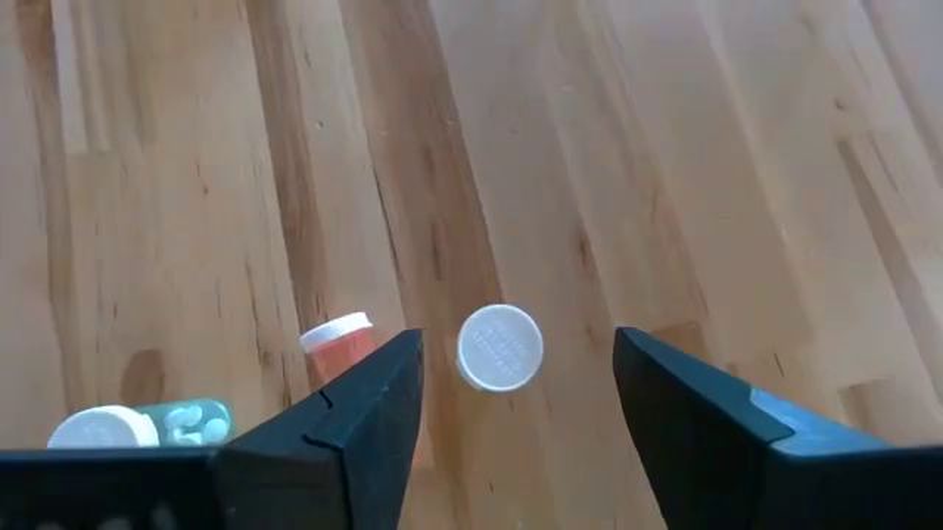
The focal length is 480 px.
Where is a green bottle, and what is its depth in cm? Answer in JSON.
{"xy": [149, 424], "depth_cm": 14.0}
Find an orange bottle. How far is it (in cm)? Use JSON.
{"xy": [341, 339], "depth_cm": 19.0}
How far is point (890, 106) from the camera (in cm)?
24.2
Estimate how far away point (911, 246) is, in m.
0.229
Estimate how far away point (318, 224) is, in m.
0.211
